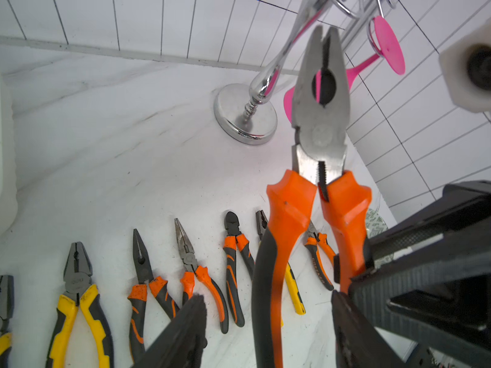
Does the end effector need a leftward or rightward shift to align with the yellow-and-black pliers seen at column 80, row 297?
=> Left
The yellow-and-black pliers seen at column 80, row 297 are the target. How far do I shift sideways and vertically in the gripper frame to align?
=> Left 21 cm, down 12 cm
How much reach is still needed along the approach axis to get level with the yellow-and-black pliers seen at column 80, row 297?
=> 9 cm
